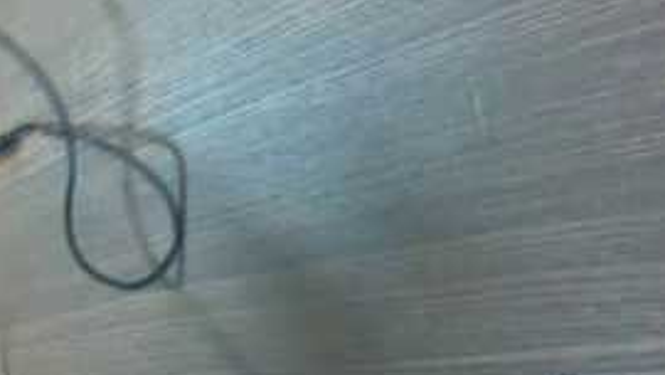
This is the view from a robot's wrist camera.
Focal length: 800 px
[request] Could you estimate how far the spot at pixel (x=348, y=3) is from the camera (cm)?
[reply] 27.8 cm.
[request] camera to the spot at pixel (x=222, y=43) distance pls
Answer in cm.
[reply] 31.8 cm.
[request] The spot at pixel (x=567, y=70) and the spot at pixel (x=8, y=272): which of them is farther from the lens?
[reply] The spot at pixel (x=8, y=272).
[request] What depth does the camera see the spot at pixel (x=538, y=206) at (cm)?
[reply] 24.3 cm.
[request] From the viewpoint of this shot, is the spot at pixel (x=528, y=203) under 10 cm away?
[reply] No.
